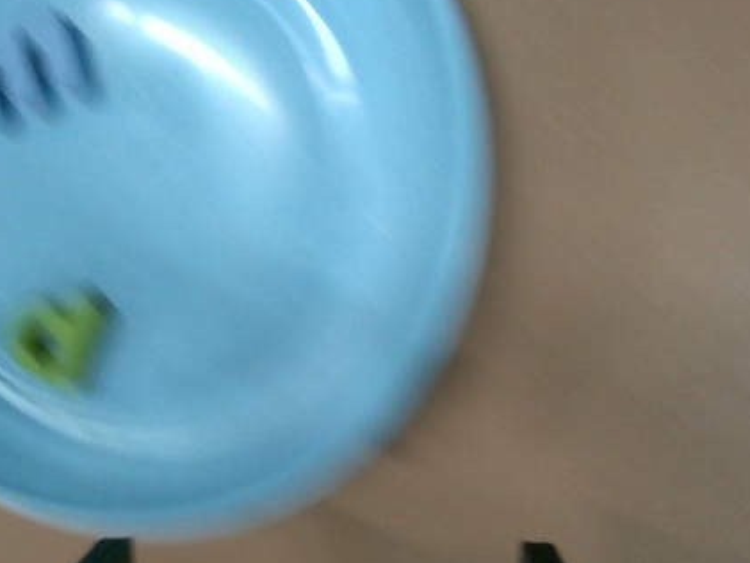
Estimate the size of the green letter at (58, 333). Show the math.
True span ≈ 2.7 cm
Edge pixels: (42, 378), (75, 291)
Span in the image = √((75 - 42)² + (378 - 291)²) = 93 px
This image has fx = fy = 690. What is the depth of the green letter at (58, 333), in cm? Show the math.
Distance = focal length · true span / span in the image = 690 · 2.7 / 93 = 20.0 cm
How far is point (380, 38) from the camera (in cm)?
17.0
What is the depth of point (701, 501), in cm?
19.5
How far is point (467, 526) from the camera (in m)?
0.206
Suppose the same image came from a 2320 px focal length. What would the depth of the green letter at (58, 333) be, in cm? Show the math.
Distance = focal length · true span / span in the image = 2320 · 2.7 / 93 = 67.4 cm
